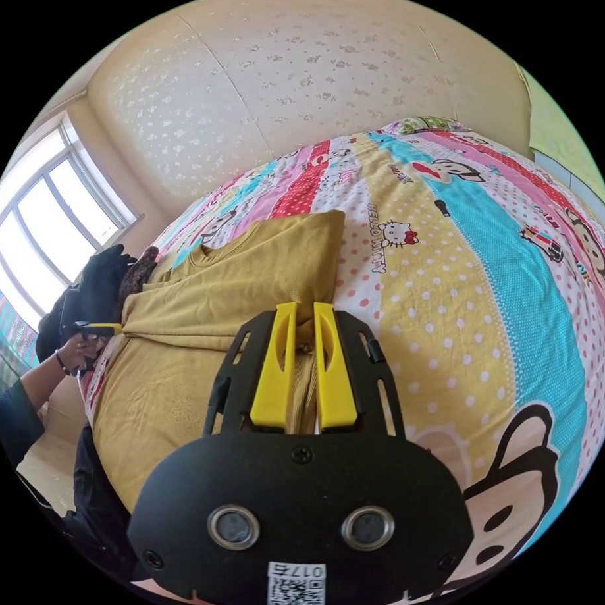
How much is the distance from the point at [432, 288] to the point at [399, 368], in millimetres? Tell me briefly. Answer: Straight line: 93 millimeters.
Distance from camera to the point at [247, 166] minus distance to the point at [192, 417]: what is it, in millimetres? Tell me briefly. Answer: 1068 millimeters, approximately.
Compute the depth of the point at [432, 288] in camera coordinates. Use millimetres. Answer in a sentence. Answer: Its depth is about 159 millimeters.
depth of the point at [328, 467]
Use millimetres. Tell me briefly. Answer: Somewhere near 39 millimeters.
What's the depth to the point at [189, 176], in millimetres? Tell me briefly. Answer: 1298 millimeters or so.
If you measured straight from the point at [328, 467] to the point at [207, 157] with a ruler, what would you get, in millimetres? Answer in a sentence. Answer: My estimate is 1884 millimeters.
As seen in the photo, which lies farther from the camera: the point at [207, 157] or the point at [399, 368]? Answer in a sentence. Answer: The point at [207, 157] is farther.
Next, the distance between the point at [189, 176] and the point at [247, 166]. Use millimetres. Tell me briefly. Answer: About 620 millimeters.
